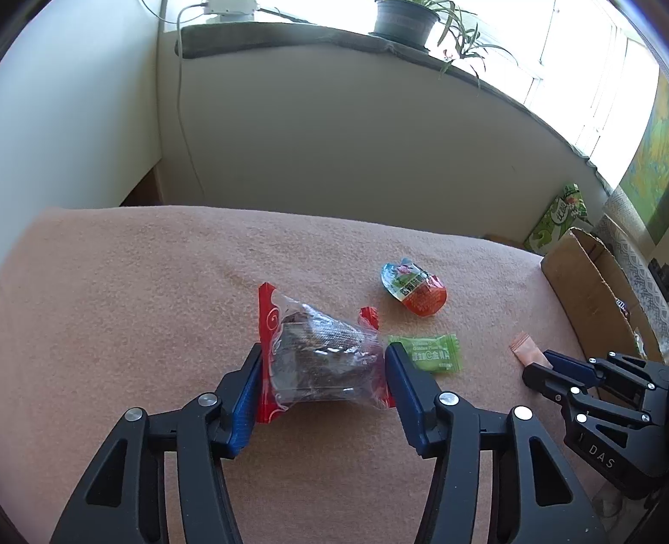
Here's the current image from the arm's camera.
<question>depth of the green candy wrapper at (x=428, y=352)</question>
<answer>Somewhere near 0.141 meters.</answer>
<question>How long would a straight line from the orange-and-blue packet at (x=415, y=287) to the green candy wrapper at (x=428, y=352) be?</question>
<answer>Roughly 0.040 meters.</answer>
<question>Please compare the orange-and-blue packet at (x=415, y=287) and point (x=259, y=82) and say which is nearer to the camera.</question>
<answer>It looks like the orange-and-blue packet at (x=415, y=287) is nearer.</answer>
<question>So is the pink cloth at (x=141, y=296) further from the camera than 0.07 meters, would you say? Yes or no?</question>
<answer>yes</answer>
